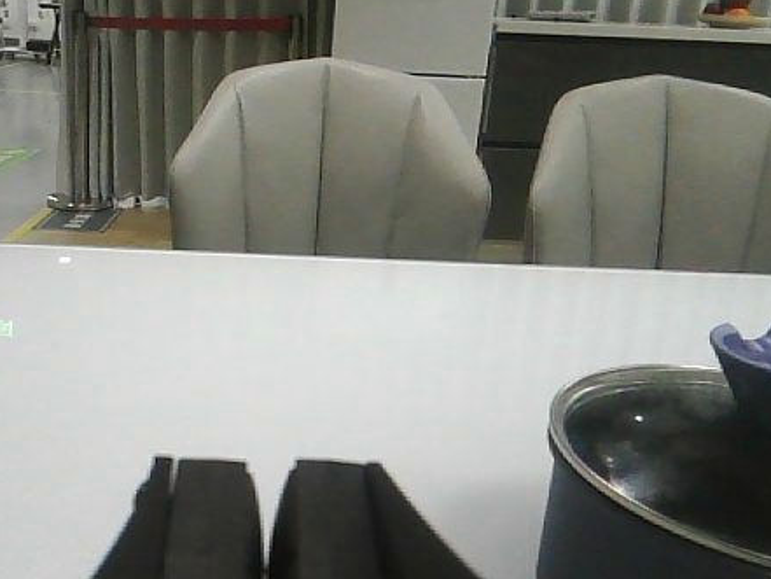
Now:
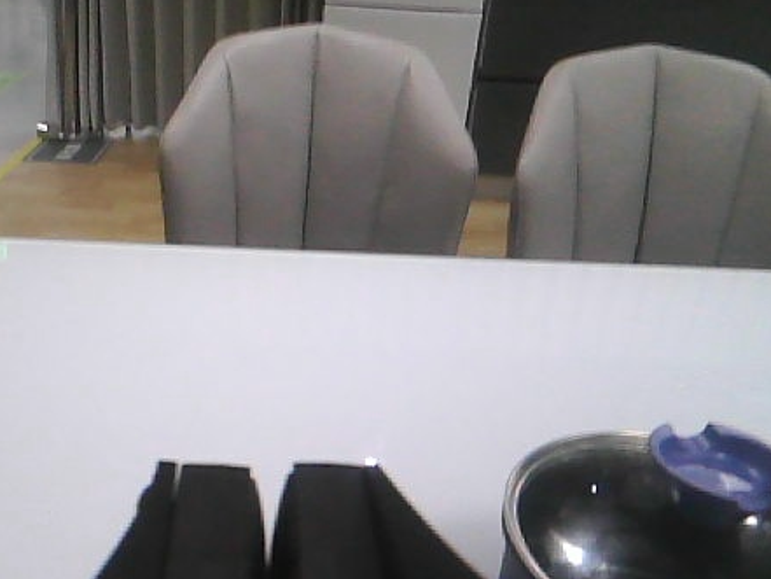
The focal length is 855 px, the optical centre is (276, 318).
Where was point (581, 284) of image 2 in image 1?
[605, 282]
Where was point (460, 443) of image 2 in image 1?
[490, 414]
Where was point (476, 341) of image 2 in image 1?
[500, 329]
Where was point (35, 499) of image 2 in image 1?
[34, 460]
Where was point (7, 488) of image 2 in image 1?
[4, 451]
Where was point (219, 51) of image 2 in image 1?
[230, 81]
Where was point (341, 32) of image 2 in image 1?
[352, 65]
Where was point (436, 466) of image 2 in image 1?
[465, 433]
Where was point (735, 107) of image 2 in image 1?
[748, 130]
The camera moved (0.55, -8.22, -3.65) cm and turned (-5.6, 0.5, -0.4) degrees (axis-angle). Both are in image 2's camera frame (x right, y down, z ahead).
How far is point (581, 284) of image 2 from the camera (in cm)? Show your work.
Match in image 1: (605, 282)
Lens distortion: small
Corrected for the turn = (605, 282) rotated by (5.6, -0.5, 0.4) degrees = (600, 200)
Shift in y = 200 - 284 = -84 px
Pixels from centre = 200 - 318 = -118 px
Depth = (focal length × move down - pixels from centre × move ahead) / shift = (855 × (-8.22) - (-118) × (-3.65)) / (-84) = (-7028.1 - 430.7) / (-84) = -7458.8 / (-84) = 88.8 cm
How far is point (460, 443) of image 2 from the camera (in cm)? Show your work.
Match in image 1: (490, 414)
Lens distortion: small
Corrected for the turn = (490, 414) rotated by (5.6, -0.5, 0.4) degrees = (480, 331)
Shift in y = 331 - 443 = -112 px
Pixels from centre = 331 - 318 = 13 px
Depth = (focal length × move down - pixels from centre × move ahead) / shift = (855 × (-8.22) - 13 × (-3.65)) / (-112) = (-7028.1 - (-47.45)) / (-112) = -6980.65 / (-112) = 62.3 cm
